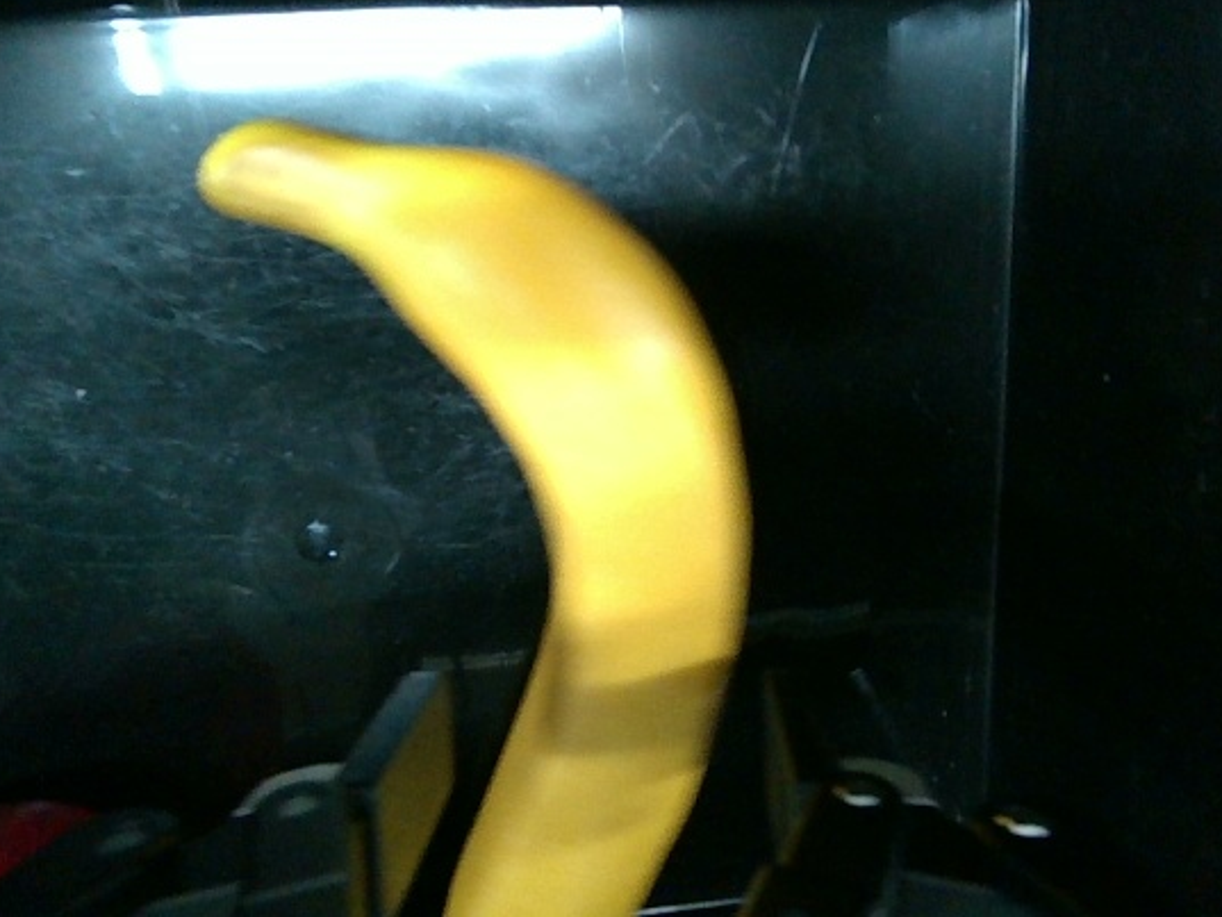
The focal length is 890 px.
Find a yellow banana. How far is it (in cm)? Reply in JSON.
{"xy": [560, 319], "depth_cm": 13.0}
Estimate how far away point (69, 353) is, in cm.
17.1
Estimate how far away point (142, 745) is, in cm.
19.5
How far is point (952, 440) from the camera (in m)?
0.19
